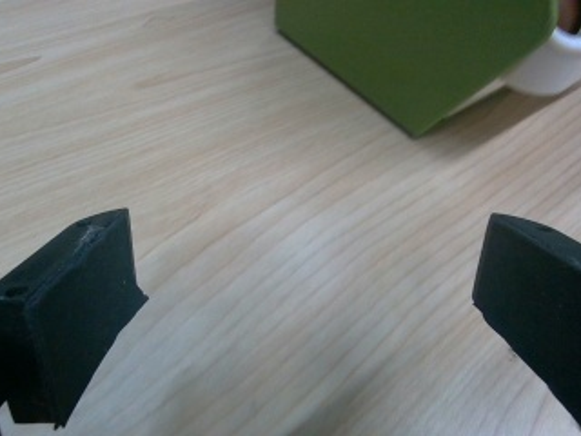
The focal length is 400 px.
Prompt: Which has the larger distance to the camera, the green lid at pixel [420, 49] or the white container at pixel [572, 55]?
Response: the green lid

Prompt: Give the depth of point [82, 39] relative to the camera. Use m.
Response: 0.226 m

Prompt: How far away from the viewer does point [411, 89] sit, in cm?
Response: 17.9 cm

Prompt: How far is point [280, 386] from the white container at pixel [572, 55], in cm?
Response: 14.4 cm

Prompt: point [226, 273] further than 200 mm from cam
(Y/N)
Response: N

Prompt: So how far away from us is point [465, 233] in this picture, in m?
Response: 0.163 m

